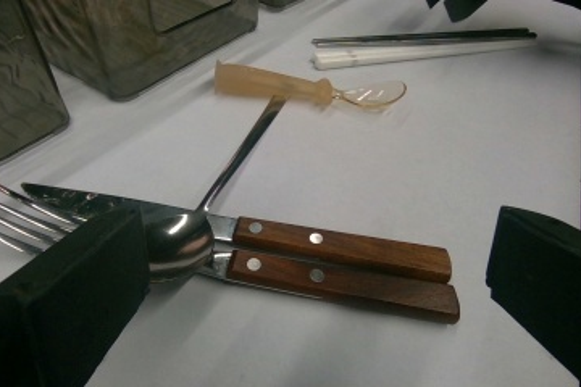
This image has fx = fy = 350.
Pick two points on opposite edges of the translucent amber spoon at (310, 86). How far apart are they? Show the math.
Actual size ≈ 13.6 cm
Edges: (214, 77), (400, 96)
Apparent size = √((400 - 214)² + (96 - 77)²) = 187 px
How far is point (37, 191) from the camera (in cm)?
16.8
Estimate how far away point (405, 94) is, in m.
0.266
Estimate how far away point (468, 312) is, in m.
0.156
